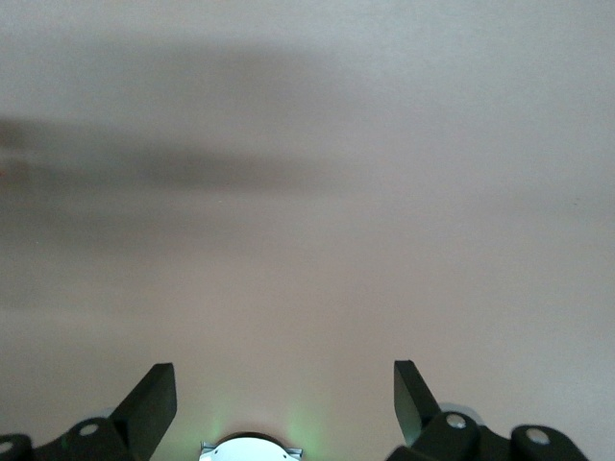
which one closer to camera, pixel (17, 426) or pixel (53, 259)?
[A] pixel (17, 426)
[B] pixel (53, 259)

B

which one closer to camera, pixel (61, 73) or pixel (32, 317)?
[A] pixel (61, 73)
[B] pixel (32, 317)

A

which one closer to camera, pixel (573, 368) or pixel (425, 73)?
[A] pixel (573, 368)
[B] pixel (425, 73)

B

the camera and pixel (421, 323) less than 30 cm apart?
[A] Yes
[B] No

B

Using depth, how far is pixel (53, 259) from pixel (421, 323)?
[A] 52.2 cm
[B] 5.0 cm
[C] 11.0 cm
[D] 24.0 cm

A

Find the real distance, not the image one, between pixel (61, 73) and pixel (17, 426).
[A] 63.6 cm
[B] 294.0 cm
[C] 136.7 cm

A

